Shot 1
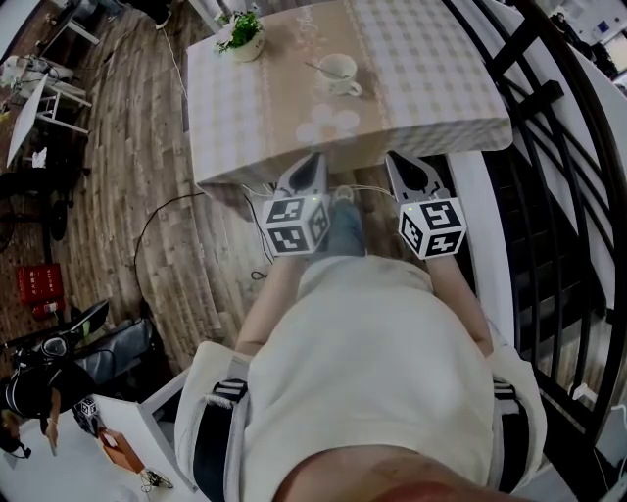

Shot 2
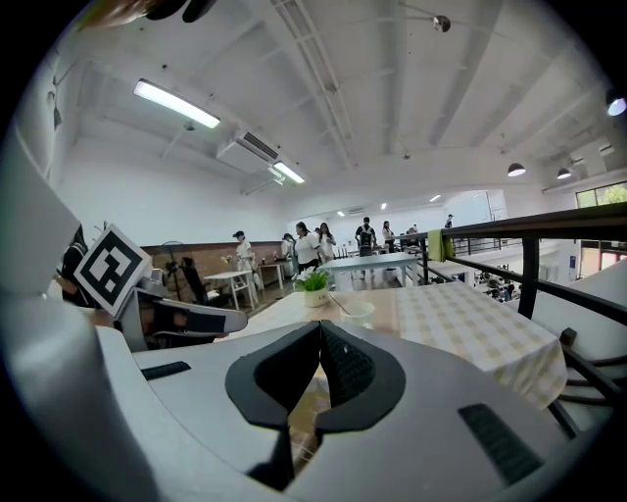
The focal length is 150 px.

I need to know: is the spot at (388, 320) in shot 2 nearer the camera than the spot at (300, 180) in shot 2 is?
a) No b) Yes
b) Yes

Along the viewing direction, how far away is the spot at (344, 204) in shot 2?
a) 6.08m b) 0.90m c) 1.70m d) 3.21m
d) 3.21m

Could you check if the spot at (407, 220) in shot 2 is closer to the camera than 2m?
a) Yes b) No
b) No

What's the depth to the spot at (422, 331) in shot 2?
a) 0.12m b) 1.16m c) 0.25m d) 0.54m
c) 0.25m

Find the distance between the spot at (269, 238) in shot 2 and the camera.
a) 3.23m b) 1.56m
a) 3.23m

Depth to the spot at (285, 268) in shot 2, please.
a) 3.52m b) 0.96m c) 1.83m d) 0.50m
a) 3.52m

